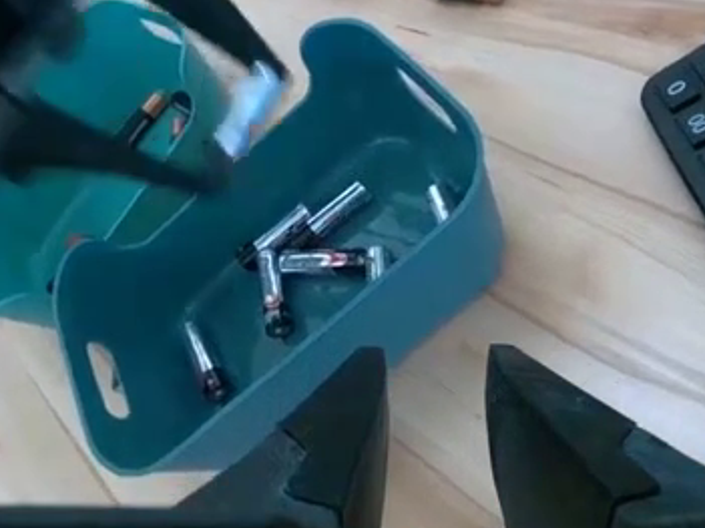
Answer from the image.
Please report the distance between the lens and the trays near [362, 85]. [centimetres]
33.0 cm
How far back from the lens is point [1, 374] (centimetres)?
45.0 cm
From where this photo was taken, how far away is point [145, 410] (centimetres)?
31.0 cm
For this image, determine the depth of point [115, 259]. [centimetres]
34.3 cm
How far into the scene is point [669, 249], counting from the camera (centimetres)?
26.8 cm
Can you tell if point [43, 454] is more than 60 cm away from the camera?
no
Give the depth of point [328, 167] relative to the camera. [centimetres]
36.4 cm
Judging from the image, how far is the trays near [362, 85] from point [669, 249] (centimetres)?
16.4 cm
